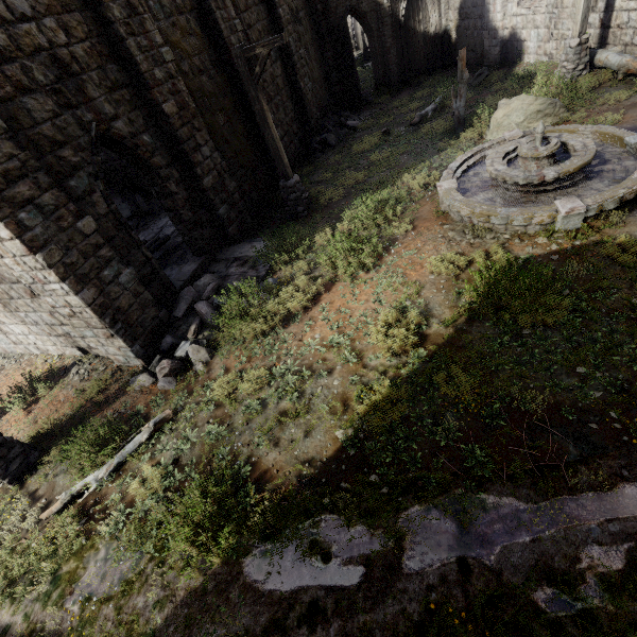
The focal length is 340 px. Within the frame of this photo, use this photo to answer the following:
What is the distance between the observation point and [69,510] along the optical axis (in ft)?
20.1

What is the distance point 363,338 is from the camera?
6.55 m

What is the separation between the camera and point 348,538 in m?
4.26

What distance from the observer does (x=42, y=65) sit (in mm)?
6601

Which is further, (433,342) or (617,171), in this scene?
(617,171)

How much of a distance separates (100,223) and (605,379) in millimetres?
9712

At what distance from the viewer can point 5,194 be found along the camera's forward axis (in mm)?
5740

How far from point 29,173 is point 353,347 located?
21.8 ft

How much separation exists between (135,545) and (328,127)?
18.2m

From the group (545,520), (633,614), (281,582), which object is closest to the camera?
(633,614)

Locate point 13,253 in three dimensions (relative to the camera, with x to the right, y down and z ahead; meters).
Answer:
(-5.65, -1.21, 6.25)

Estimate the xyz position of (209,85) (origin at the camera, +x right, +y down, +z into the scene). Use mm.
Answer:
(-3449, -7389, 10777)

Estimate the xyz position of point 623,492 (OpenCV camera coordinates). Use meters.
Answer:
(3.32, 1.89, 3.71)

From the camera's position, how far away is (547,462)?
4136 millimetres

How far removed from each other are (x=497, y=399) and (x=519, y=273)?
2.28m

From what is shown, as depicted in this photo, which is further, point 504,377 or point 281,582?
point 504,377

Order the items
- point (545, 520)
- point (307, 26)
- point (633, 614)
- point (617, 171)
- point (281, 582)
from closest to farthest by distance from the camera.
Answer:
point (633, 614)
point (545, 520)
point (281, 582)
point (617, 171)
point (307, 26)

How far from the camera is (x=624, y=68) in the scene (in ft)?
33.9

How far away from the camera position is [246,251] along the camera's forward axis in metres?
10.5

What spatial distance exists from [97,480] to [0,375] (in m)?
7.73

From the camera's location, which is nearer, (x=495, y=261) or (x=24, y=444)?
(x=495, y=261)

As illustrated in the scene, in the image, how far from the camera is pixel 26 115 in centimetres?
635

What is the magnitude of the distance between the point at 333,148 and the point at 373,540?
16527mm
